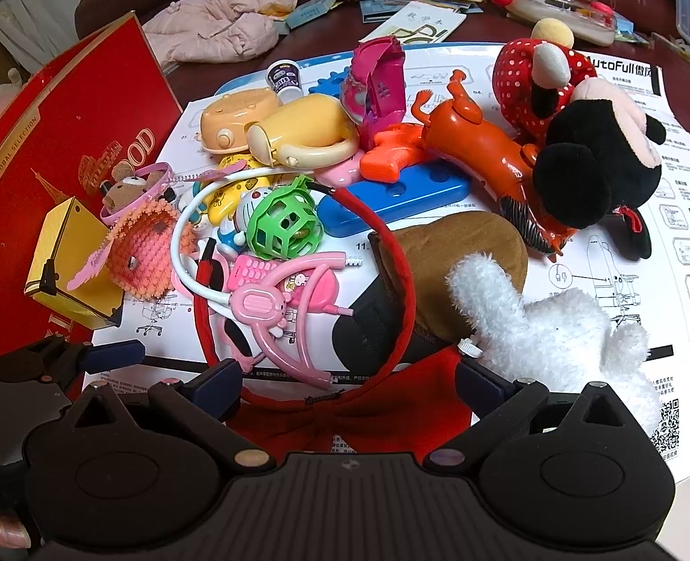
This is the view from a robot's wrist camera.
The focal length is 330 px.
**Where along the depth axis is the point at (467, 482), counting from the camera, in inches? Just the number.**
1.9

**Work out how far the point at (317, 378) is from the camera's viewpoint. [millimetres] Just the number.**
217

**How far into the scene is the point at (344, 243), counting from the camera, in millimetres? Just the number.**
271

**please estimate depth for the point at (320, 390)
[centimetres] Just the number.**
22.5

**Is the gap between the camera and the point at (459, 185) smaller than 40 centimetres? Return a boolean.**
True

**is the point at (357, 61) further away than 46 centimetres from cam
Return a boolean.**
False

